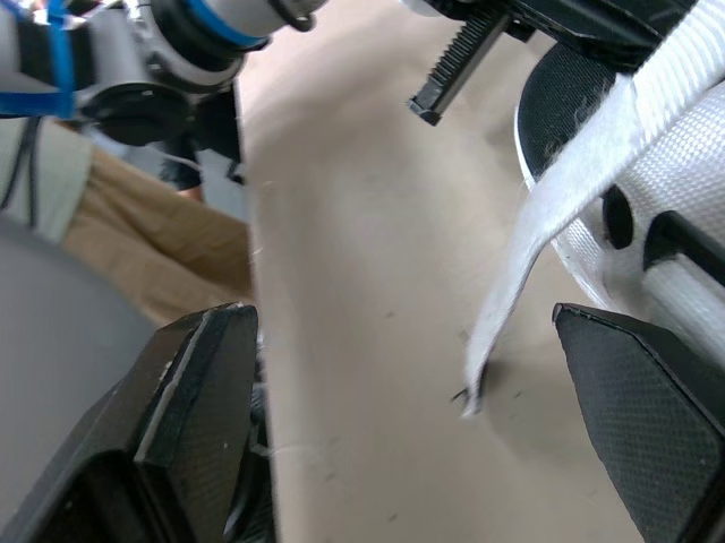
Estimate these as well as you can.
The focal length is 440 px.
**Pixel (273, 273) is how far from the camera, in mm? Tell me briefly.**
In this image, the depth of pixel (273, 273) is roughly 231 mm.

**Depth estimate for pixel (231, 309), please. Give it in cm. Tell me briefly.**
Measured from the camera, pixel (231, 309) is 8.5 cm away.

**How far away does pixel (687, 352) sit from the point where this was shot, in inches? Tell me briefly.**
The range from the camera to pixel (687, 352) is 2.6 in.

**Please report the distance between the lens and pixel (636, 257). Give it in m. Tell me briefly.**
Seen from the camera, pixel (636, 257) lies at a depth of 0.096 m.

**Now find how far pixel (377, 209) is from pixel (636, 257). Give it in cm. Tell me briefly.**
Pixel (377, 209) lies at a distance from pixel (636, 257) of about 12.2 cm.

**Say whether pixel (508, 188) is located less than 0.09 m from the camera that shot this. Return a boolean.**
False

